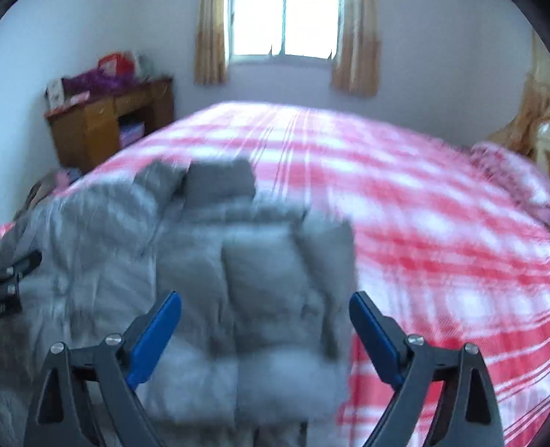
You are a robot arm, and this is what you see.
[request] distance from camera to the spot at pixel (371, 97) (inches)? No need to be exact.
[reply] Approximately 63 inches.
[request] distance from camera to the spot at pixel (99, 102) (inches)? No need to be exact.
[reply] Approximately 42 inches.
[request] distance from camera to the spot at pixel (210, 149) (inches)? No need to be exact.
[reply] Approximately 21 inches.
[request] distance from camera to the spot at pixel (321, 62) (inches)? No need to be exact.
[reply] Approximately 62 inches.
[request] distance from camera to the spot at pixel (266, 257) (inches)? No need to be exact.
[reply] Approximately 9 inches.
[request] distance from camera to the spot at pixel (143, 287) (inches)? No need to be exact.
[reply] Approximately 7 inches.
